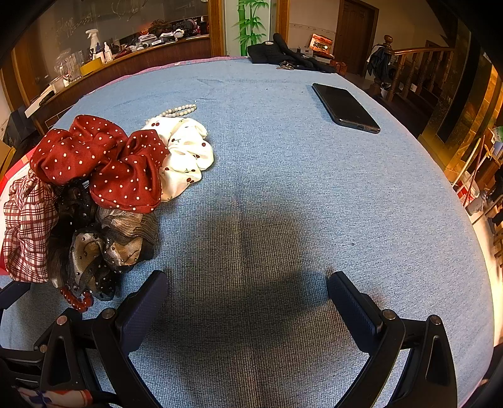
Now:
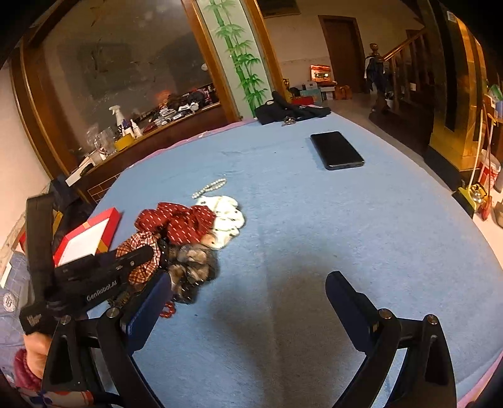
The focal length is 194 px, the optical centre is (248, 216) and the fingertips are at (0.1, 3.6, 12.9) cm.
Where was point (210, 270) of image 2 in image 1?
[144, 247]
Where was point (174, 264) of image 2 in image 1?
[84, 233]
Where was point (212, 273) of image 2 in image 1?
[149, 251]
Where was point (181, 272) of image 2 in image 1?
[95, 249]
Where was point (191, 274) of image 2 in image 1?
[111, 255]
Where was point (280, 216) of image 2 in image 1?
[270, 165]
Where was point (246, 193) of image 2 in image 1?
[222, 125]
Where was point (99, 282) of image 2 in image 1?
out of view
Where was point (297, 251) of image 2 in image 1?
[296, 226]
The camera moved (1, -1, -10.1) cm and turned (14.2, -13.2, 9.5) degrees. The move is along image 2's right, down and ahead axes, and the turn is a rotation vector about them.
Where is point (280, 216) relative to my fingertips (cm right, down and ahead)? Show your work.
Same point in image 1: (270, 165)
Lens distortion: small
With the camera's turn undone = (270, 165) rotated by (-14.2, 13.2, -9.5) degrees = (311, 206)
Shift in x = 311 − 280 = 31 px
Pixels from centre = 311 − 248 = 63 px
Depth = (focal length × move right − pixels from centre × move ahead) / shift = (194 × 1 − 63 × (-10.1)) / 31 = (194 − (-636.3)) / 31 = 830.3 / 31 = 26.8 cm
Right of the camera ≈ 4.6 cm
Down from the camera ≈ 0.0 cm
Offset = (right, down, depth) − fingertips = (4.6, 0.0, 26.8) − (0.1, 3.6, 12.9) = (4.5, -3.6, 13.9) cm
Would the fingertips close on that exact spot? no
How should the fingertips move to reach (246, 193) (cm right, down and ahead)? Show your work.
Same point in image 1: (222, 125)
Lens distortion: too large to triangulate
Estimated depth ≈ 33.8 cm
Right of the camera = (x − centre x) × depth / focal length = (246 − 248) × 33.8 / 194 = -0.3 cm
Down from the camera = (y − centre y) × depth / focal length = (193 − 216) × 33.8 / 194 = -4.0 cm
Offset = (right, down, depth) − fingertips = (-0.3, -4.0, 33.8) − (0.1, 3.6, 12.9) = (-0.4, -7.6, 20.9) cm
Would the fingertips close on that exact spot? no
